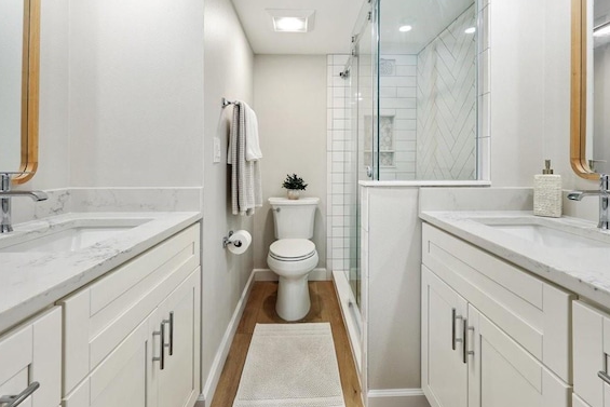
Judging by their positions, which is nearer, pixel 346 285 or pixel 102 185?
pixel 102 185

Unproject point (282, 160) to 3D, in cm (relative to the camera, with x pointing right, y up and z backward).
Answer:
(-22, 42, -328)

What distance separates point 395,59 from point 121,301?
5.26ft

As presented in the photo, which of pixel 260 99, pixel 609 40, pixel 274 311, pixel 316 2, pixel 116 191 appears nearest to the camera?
pixel 609 40

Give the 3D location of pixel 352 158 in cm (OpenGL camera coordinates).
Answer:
(39, 37, -275)

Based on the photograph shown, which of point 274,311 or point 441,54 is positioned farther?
point 274,311

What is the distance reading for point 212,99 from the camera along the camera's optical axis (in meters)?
1.70

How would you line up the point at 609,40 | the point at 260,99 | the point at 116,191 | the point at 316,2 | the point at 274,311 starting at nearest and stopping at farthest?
the point at 609,40 → the point at 116,191 → the point at 316,2 → the point at 274,311 → the point at 260,99

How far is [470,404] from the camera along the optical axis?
3.54ft

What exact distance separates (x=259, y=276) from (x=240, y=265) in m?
0.78

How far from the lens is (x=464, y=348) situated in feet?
3.64

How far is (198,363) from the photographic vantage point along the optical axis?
1538 millimetres

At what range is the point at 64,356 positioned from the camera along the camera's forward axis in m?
0.68

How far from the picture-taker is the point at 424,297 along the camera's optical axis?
4.89 ft

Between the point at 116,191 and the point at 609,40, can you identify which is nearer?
the point at 609,40

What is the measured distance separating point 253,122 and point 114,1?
945mm

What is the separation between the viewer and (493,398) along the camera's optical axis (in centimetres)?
95

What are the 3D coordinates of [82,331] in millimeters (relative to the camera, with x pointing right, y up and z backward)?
(-468, -270, -731)

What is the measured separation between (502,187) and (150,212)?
1.61 meters

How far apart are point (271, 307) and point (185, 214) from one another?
1499mm

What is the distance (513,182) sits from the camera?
5.03ft

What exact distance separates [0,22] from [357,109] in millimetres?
1924

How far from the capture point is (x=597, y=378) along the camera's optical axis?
600mm
